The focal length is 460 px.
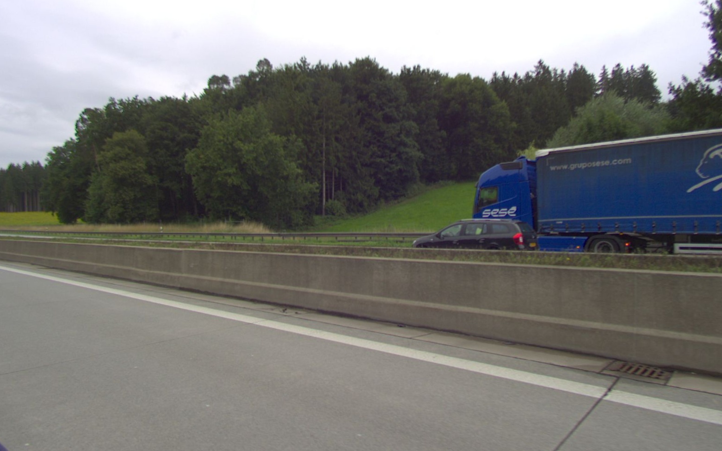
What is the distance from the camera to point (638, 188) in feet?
49.8

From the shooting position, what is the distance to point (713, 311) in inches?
183

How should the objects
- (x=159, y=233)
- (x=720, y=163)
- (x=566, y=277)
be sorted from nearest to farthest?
1. (x=566, y=277)
2. (x=720, y=163)
3. (x=159, y=233)

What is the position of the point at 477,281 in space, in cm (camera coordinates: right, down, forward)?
(158, 74, 630)

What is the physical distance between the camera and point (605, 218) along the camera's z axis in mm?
15930

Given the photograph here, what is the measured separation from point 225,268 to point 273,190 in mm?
48406

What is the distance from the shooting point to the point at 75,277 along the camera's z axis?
46.9 feet

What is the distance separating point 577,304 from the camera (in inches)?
215

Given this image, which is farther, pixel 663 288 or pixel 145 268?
pixel 145 268

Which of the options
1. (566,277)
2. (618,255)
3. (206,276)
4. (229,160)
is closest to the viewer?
(566,277)

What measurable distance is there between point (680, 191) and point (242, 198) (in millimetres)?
50012

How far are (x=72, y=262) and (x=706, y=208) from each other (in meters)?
21.3

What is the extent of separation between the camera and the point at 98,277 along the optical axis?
14.9 meters

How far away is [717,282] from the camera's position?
15.3 feet

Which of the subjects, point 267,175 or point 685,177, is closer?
point 685,177

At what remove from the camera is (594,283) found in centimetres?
538

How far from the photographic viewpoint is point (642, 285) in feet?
16.5

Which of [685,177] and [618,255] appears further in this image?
[685,177]

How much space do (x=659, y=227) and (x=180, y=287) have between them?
14533mm

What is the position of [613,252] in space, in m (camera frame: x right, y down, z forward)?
(3.90, 0.40, 7.15)

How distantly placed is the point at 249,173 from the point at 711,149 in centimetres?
4650

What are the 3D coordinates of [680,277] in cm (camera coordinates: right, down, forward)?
(333, 52, 483)

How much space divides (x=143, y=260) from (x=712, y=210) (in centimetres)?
1680
